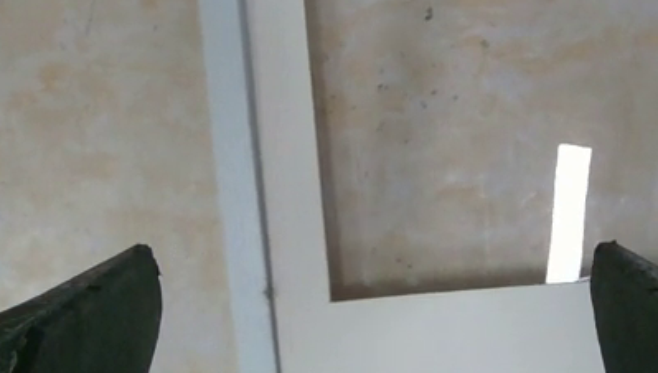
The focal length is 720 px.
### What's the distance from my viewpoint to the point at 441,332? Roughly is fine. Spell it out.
thirty-four centimetres

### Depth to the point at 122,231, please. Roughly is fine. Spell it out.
thirty-five centimetres

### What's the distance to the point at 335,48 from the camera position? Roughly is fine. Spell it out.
thirty-three centimetres

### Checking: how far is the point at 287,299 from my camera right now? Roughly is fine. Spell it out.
thirty-three centimetres

